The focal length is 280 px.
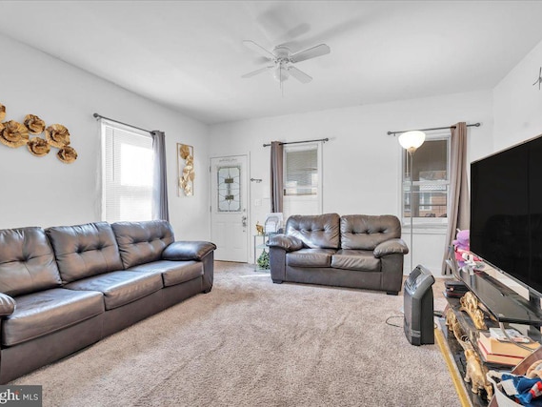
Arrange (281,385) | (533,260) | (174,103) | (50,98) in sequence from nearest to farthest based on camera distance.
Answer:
1. (533,260)
2. (281,385)
3. (50,98)
4. (174,103)

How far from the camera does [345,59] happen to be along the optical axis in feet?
9.94

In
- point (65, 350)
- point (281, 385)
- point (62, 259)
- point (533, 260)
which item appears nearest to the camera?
point (533, 260)

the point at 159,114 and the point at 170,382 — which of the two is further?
the point at 159,114

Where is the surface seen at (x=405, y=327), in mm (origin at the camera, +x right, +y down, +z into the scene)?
(1102, 1014, 2280)

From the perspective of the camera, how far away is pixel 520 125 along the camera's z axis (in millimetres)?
3096

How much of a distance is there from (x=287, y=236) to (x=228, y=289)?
1.05 meters

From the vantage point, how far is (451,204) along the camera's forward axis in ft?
12.8

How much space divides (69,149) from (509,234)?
13.0 feet

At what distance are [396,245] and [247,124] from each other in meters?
3.47

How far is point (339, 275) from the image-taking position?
353 cm

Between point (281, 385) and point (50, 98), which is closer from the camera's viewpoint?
point (281, 385)

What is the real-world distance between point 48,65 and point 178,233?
2.76 m

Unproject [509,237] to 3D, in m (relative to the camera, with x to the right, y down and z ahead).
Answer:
(1.29, 0.18, 1.48)

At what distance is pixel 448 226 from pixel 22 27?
204 inches

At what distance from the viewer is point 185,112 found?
4.94 m

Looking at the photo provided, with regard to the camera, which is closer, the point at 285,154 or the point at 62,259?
the point at 62,259

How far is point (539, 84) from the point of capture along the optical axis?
107 inches

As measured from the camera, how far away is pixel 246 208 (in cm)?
535

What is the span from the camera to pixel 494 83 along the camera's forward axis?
3634 mm

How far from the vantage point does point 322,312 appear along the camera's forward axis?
2.79m

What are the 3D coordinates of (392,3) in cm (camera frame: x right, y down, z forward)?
(94, -154, 215)

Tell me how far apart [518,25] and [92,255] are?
14.5 feet
